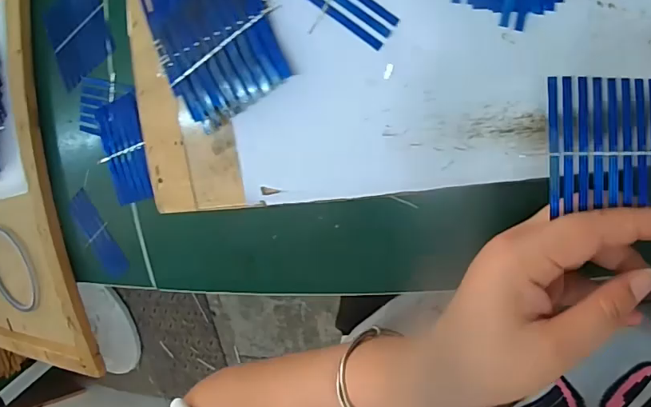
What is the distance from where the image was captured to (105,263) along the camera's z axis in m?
0.362

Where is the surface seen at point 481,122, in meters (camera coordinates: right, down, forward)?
(0.071, -0.037, 0.215)

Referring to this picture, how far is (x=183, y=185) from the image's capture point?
28.2 cm

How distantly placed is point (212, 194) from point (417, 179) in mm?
117

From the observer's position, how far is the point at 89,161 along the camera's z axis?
0.338 m

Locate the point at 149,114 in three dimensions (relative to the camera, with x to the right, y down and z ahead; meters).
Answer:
(-0.107, -0.050, 0.279)

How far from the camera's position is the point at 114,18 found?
0.302 m

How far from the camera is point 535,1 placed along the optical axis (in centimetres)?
19.1

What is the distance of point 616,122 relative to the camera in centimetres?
18.8

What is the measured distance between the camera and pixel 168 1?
9.85 inches

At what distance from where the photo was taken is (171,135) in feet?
0.908

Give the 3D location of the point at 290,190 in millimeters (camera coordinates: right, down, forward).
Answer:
(-18, -6, 258)

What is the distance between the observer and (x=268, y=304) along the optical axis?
4.094 ft
